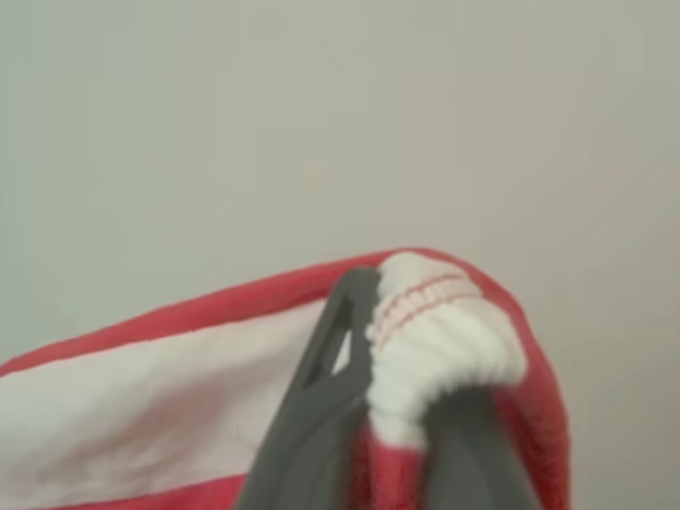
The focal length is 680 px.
**Find which of the spot at <631, 287> and the spot at <598, 448> lies farther from the camera. Tell me briefly.**
Looks like the spot at <598, 448>.

**how far away is the spot at <392, 202> from the camera in this shot
Tell me briefly.**
Close to 360 millimetres.

**Estimate depth: the spot at <609, 346>. Tell me briefly.**
301 millimetres from the camera.

**Estimate the distance from the camera to the spot at <627, 224>. Answer in a sentence.**
The depth is 280 millimetres.

**What's the distance between the spot at <664, 438> and the spot at <609, 346>? Answer in a sentence.**
It's about 55 millimetres.

